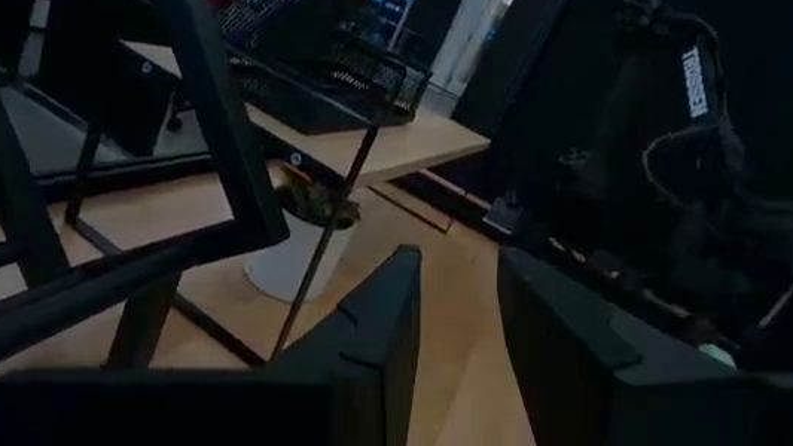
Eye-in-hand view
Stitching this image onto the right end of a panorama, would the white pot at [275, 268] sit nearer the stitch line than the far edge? Yes
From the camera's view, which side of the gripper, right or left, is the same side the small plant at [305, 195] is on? Left
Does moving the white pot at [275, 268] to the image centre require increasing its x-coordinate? Yes
